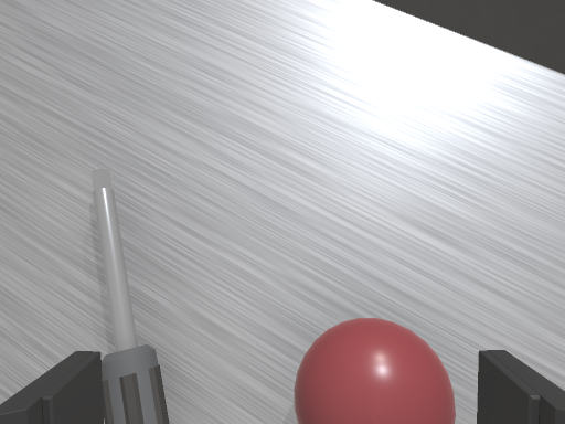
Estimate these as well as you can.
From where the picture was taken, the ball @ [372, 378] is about 12.9 cm away.
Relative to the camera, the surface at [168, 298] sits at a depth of 19.9 cm.
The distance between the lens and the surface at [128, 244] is 20.7 cm.
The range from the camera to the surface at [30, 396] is 8.4 cm.
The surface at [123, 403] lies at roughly 16.8 cm from the camera.
